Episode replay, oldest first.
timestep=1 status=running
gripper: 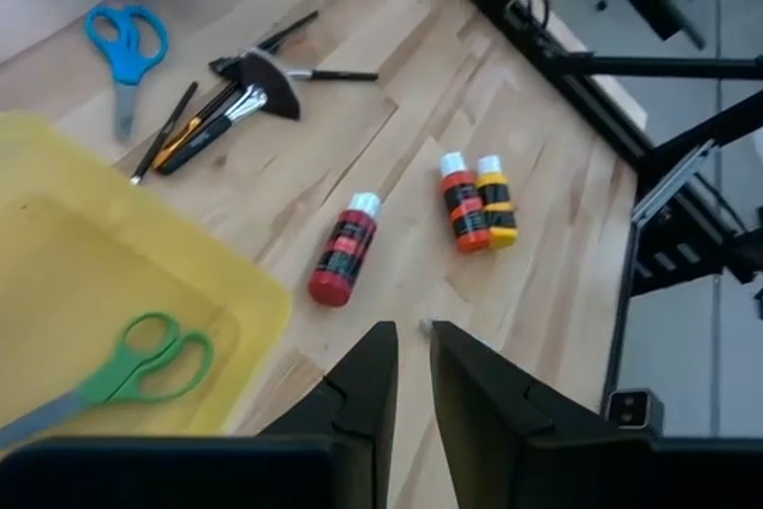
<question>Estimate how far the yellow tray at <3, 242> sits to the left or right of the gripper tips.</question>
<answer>left: 23.0 centimetres</answer>
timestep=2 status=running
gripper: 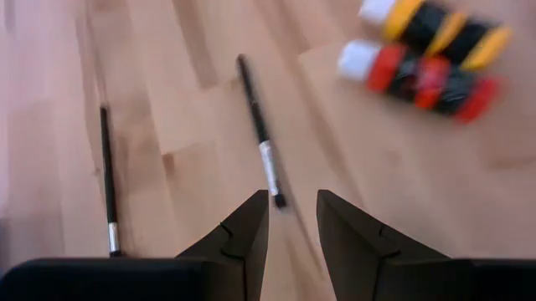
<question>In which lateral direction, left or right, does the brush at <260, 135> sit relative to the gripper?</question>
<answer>left</answer>
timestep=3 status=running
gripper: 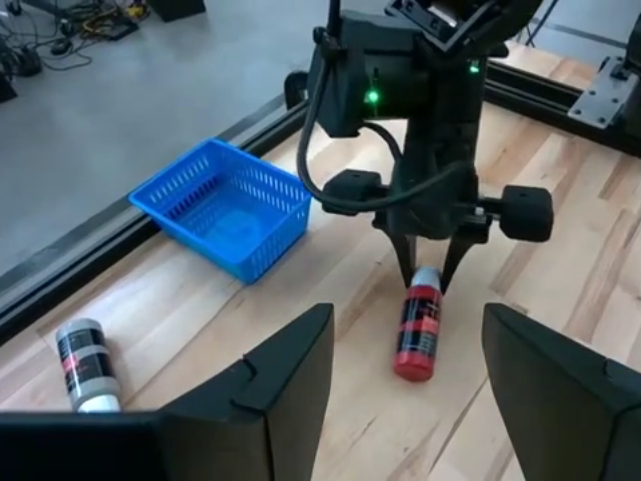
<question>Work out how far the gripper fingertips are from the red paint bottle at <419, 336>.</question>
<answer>about 24.9 centimetres</answer>
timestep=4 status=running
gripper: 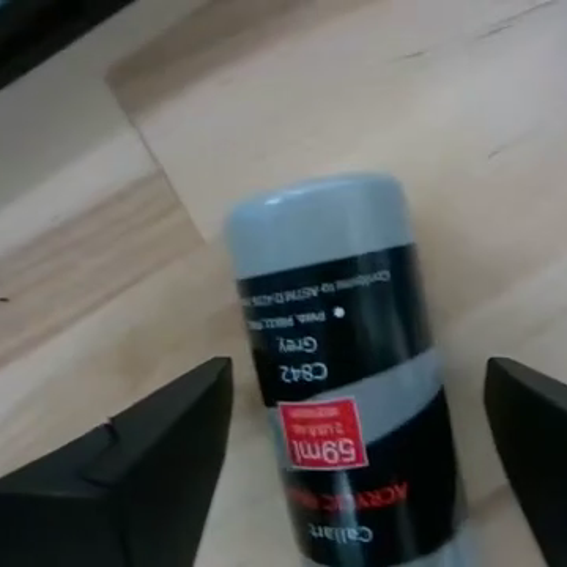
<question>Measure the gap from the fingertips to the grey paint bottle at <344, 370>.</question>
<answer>about 3.2 centimetres</answer>
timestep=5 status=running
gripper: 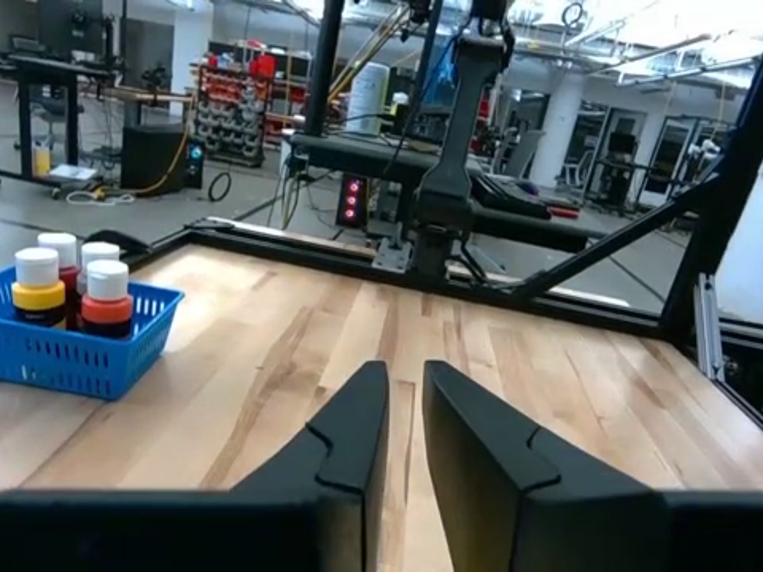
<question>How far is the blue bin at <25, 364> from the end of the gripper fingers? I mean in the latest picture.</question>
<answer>about 36.6 centimetres</answer>
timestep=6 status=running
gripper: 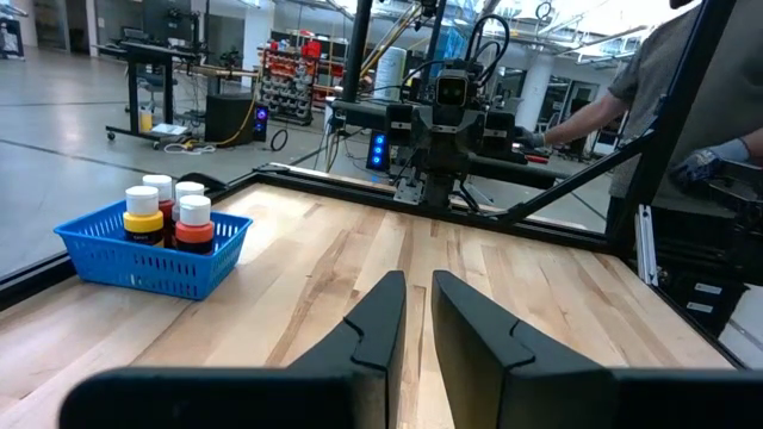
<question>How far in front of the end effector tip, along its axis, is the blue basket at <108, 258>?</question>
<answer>about 23.0 centimetres</answer>
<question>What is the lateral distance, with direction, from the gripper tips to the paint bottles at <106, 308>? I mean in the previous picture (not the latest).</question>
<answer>left: 19.2 centimetres</answer>
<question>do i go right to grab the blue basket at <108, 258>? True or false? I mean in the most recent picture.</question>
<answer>false</answer>
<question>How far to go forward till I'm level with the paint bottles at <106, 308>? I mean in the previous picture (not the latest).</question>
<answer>about 24.3 centimetres</answer>
